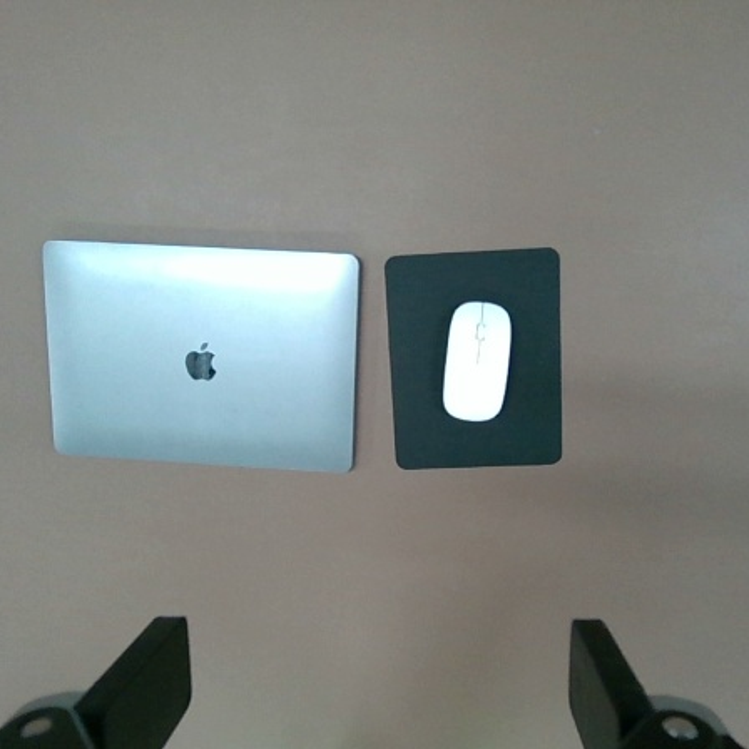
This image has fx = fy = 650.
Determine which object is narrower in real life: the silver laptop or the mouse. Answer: mouse
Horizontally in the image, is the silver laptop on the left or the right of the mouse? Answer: left
